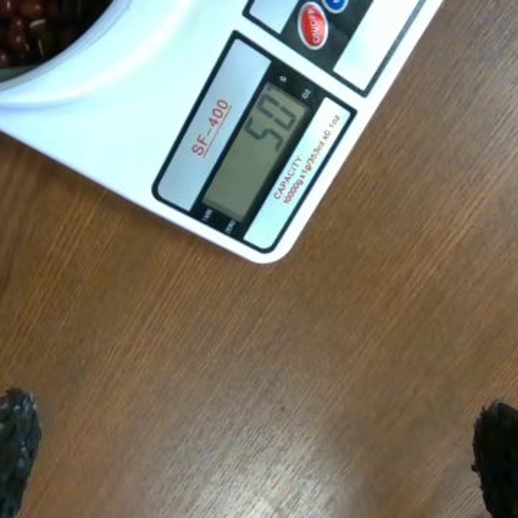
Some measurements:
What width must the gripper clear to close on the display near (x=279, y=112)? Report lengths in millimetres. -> 18 millimetres
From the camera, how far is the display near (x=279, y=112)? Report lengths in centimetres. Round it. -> 18 centimetres
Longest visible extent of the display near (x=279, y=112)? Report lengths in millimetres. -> 52 millimetres
